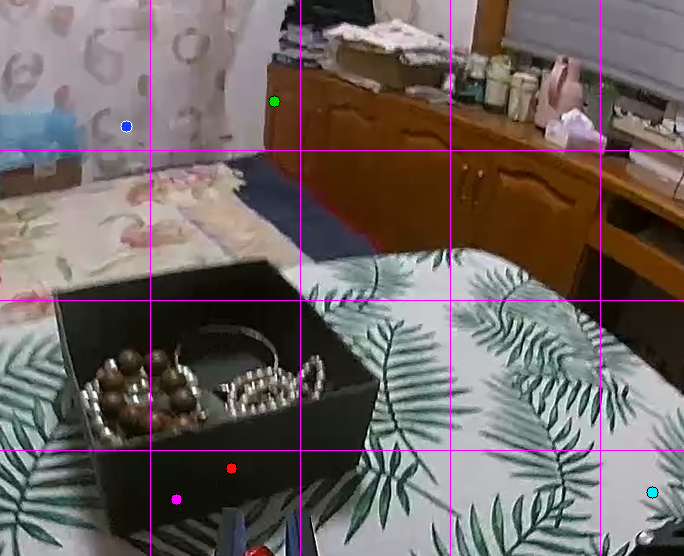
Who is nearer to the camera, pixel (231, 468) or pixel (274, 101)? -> pixel (231, 468)
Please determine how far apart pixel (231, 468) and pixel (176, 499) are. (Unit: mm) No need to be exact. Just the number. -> 27
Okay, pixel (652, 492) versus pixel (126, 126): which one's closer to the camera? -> pixel (652, 492)
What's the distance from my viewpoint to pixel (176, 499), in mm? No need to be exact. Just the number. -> 218
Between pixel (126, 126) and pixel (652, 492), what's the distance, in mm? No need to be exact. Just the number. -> 2114
